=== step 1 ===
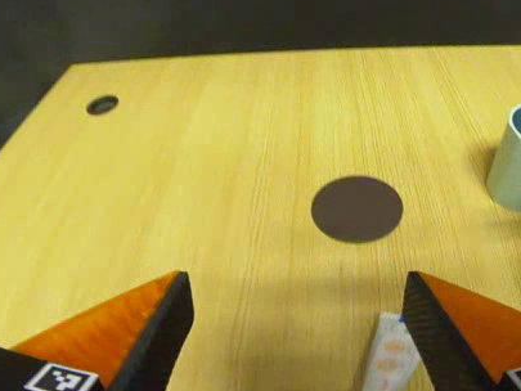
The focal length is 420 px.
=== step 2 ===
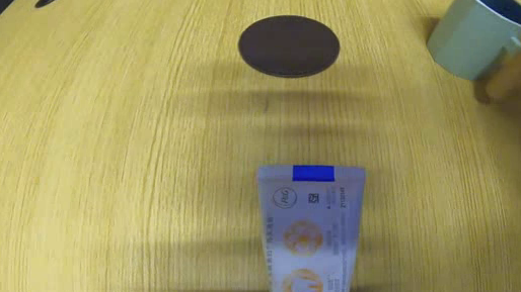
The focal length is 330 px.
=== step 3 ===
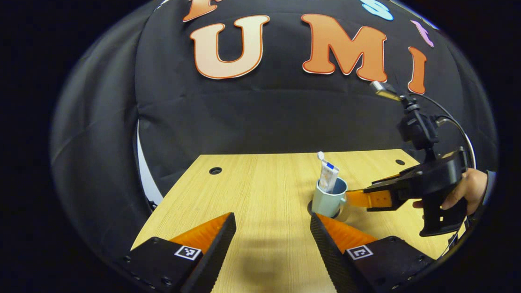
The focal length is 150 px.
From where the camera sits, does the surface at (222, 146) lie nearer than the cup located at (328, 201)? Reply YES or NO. NO
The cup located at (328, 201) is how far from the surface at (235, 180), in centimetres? 36.0 cm
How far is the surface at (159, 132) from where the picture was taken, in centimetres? 62.3 cm
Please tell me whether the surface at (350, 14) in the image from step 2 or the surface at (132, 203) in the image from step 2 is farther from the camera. the surface at (350, 14) in the image from step 2
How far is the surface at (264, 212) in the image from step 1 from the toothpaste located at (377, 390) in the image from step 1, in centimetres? 21.0 cm
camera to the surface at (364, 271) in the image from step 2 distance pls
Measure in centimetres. 20.8 cm
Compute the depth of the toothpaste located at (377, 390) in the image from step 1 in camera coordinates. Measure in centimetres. 24.8 cm
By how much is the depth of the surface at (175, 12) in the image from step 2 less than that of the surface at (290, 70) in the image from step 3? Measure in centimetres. 12.1 cm
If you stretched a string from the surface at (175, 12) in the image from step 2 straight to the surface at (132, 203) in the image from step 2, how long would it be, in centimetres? 26.4 cm
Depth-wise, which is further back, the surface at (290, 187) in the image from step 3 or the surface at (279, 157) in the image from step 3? the surface at (279, 157) in the image from step 3
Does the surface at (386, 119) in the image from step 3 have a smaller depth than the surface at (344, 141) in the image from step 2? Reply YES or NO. NO
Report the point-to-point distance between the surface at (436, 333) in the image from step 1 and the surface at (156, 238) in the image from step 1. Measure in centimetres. 30.7 cm
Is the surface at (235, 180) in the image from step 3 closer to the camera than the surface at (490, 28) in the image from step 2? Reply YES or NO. NO
